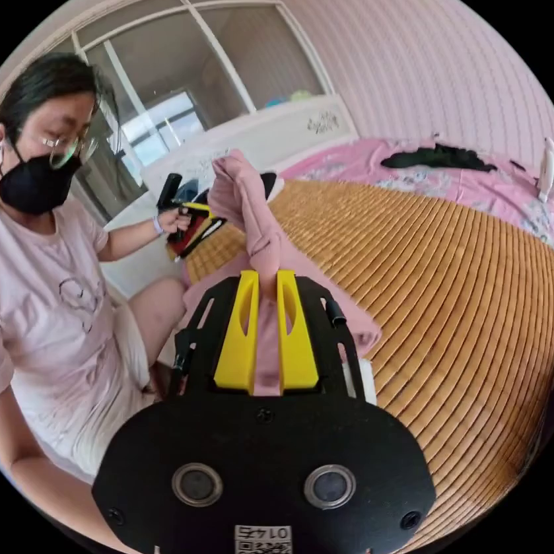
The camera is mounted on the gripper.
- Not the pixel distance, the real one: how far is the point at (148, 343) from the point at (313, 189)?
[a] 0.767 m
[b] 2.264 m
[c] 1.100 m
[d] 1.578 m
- c
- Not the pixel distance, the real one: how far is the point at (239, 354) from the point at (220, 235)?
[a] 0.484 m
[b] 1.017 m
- b
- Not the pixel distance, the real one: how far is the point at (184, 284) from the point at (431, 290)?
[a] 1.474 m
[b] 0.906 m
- b
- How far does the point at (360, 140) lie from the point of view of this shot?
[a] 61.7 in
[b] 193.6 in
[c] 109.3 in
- a
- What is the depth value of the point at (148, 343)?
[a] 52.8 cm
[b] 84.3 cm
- a
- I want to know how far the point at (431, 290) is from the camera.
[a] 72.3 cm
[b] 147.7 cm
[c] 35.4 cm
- c
